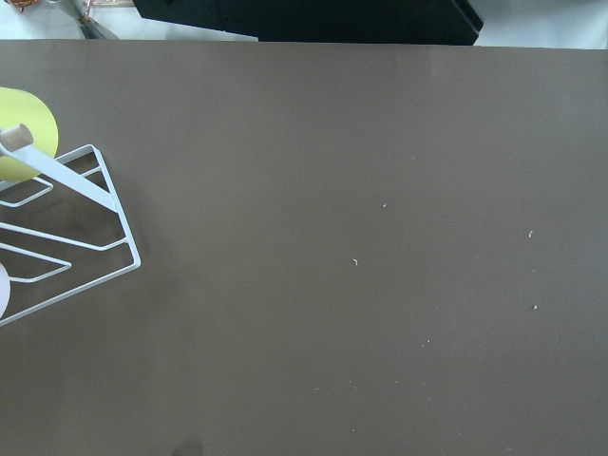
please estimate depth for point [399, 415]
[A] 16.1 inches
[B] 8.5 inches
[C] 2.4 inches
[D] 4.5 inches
[A] 16.1 inches

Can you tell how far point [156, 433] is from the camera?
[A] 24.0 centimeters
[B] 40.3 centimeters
[B] 40.3 centimeters

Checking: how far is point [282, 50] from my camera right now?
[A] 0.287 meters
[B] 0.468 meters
[B] 0.468 meters

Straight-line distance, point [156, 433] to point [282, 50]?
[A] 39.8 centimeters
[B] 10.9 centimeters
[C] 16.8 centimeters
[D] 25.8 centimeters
[A] 39.8 centimeters

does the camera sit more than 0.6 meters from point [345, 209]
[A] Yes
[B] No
[B] No

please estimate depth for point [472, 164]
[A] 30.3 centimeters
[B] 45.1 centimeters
[B] 45.1 centimeters

